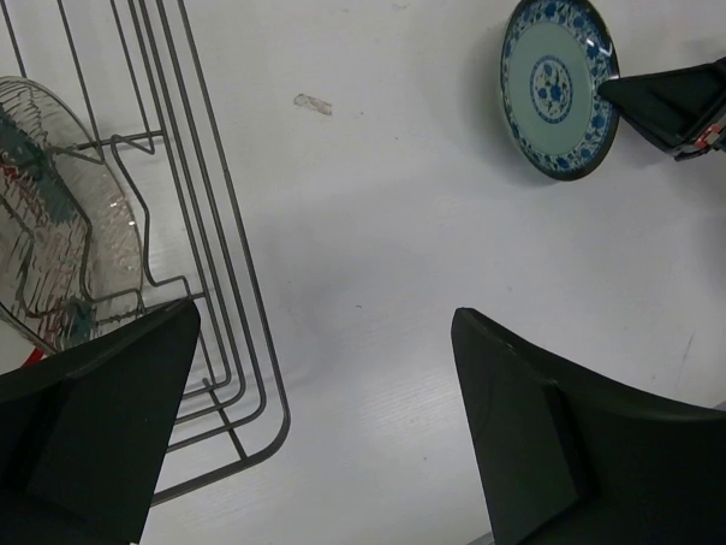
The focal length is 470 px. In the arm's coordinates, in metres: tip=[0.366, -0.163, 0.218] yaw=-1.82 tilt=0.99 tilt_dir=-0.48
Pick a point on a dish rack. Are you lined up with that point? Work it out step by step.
Dish rack: at (236, 389)
Where the gripper would land, going straight down: (242, 301)
Offset right in the image ~ -0.002 m
Offset up in the image ~ -0.062 m
Image right, in the arm's axes = (cos(yaw), sin(yaw)) = (cos(-1.82), sin(-1.82)) = (-0.247, -0.969)
Image up, in the arm's axes = (-sin(yaw), cos(yaw)) = (0.969, -0.247)
Move = offset right * image right + offset up * image up = -0.002 * (-0.247, -0.969) + (-0.062) * (0.969, -0.247) = (-0.060, 0.017) m
Target = tip + move = (0.366, -0.163) + (-0.060, 0.017) = (0.306, -0.146) m
Distance to move = sqrt((-0.060)**2 + 0.017**2) = 0.062 m
Lined up (within 0.02 m)? 0.062 >= 0.02, so no
